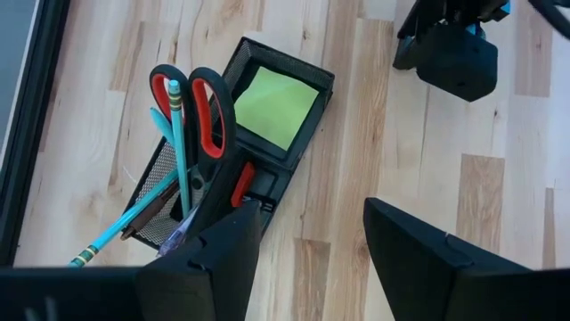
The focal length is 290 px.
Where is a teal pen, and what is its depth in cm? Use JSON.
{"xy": [161, 121], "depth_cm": 21.7}
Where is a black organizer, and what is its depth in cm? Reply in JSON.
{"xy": [273, 160], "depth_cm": 30.1}
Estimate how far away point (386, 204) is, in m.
0.098
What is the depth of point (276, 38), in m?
0.342
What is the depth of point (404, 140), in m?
0.322
